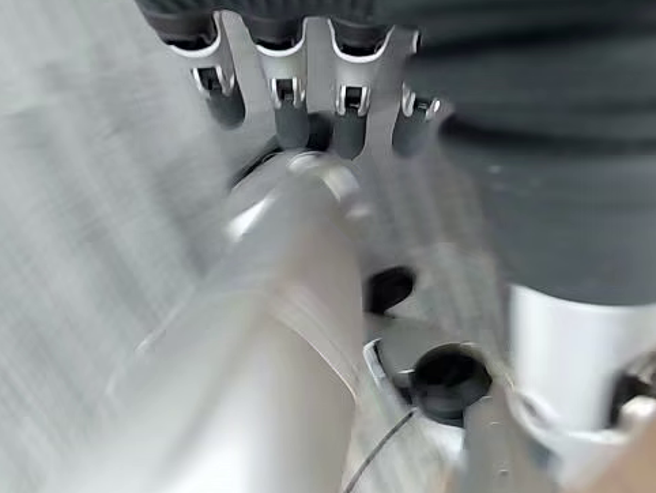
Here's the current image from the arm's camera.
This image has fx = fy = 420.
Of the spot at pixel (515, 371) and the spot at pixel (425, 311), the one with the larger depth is the spot at pixel (425, 311).
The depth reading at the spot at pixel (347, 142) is 7.1 inches.
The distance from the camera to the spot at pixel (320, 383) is 7.2 inches.
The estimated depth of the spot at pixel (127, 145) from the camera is 24.0 inches.
